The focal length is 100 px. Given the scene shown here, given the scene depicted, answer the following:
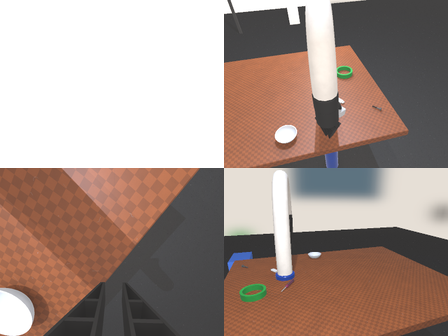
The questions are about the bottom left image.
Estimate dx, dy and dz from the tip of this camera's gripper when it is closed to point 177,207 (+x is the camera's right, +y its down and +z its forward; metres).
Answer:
(0.485, -0.357, 0.683)

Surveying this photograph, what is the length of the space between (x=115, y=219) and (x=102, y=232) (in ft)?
0.074

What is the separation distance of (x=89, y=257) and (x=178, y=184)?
0.134 m

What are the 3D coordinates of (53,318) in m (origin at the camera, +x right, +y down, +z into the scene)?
(-0.099, 0.114, 0.174)

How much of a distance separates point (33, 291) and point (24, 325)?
0.183 feet

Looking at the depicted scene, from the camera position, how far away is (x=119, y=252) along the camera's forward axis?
0.444 feet

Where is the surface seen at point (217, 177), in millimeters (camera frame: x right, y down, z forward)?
(721, -509, 695)

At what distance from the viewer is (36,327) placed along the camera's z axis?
181mm

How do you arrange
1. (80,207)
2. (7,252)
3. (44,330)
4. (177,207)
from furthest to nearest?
(177,207) → (44,330) → (7,252) → (80,207)

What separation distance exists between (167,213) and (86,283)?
84.4cm

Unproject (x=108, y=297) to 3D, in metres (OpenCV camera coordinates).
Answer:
(-0.040, 0.455, 1.015)

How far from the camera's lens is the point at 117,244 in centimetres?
13.2

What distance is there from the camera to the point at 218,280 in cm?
91.0

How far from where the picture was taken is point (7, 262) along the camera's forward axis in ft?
0.481

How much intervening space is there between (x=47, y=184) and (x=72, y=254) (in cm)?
8.7

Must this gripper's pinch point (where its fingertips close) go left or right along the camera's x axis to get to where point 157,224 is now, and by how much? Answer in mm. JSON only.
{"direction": "right", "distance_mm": 356}

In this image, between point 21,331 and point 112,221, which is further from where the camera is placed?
point 21,331

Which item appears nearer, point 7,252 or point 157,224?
point 7,252

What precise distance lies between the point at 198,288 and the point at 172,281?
25.6 centimetres

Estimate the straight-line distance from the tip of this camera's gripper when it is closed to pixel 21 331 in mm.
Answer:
183

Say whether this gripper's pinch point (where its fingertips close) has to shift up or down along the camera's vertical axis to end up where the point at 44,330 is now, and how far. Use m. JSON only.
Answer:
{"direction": "down", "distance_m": 0.111}

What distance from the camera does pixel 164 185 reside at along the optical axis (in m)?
0.111

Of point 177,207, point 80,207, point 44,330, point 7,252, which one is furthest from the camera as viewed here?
point 177,207

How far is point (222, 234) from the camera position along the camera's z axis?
0.797 m

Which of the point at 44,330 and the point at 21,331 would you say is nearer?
the point at 21,331

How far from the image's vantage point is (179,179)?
10.9cm

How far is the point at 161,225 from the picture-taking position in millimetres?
799
